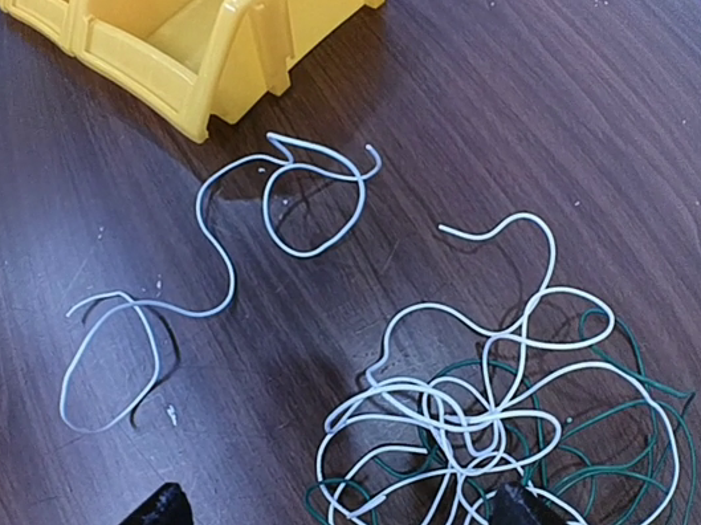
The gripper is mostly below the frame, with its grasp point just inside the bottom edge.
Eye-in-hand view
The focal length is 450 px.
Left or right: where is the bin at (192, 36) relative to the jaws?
Left.

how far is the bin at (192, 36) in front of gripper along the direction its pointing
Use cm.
21.7 centimetres.

